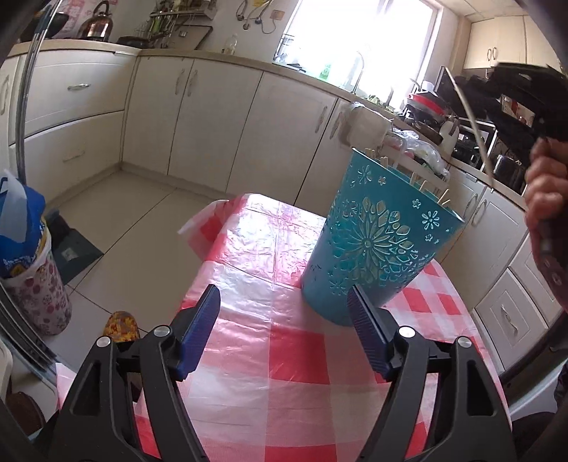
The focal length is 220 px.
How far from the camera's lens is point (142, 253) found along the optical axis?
2.293 feet

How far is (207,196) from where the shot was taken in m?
1.172

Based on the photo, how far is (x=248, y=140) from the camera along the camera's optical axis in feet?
3.265

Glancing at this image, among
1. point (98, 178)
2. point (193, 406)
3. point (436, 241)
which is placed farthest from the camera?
point (98, 178)

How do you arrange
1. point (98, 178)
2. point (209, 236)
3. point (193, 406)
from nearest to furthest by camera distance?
point (193, 406) → point (209, 236) → point (98, 178)

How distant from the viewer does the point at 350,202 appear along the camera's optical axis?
0.177 m

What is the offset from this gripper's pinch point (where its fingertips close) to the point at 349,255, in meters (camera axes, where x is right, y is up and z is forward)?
(0.059, 0.014, 0.054)

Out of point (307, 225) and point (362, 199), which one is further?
point (307, 225)

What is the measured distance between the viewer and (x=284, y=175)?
1.083 m

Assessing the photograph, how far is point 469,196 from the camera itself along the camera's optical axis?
0.771 m

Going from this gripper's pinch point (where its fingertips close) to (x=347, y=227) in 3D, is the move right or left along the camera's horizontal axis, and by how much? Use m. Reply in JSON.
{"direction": "right", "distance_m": 0.056}

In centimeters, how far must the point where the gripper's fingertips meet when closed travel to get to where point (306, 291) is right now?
11.1

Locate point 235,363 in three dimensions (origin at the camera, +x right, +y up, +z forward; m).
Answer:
(-0.036, -0.101, 0.142)

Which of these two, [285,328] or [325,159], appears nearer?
[285,328]

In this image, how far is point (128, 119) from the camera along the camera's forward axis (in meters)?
0.905

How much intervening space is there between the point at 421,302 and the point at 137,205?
1.148m

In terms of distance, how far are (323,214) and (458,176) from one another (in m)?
0.814

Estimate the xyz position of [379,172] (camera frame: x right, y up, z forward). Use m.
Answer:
(0.073, 0.044, 0.148)

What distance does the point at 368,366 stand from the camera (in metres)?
0.177

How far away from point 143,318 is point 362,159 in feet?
2.190

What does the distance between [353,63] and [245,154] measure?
110.7cm

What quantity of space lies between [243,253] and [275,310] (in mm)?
83

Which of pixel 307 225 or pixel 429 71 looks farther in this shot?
pixel 429 71

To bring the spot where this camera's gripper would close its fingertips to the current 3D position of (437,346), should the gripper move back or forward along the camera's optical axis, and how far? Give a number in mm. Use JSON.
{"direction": "back", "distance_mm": 70}

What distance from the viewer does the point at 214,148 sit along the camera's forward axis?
1020 mm

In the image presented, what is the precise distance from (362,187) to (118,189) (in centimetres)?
124.2

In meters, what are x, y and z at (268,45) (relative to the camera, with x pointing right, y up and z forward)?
(-0.098, 1.281, 1.106)
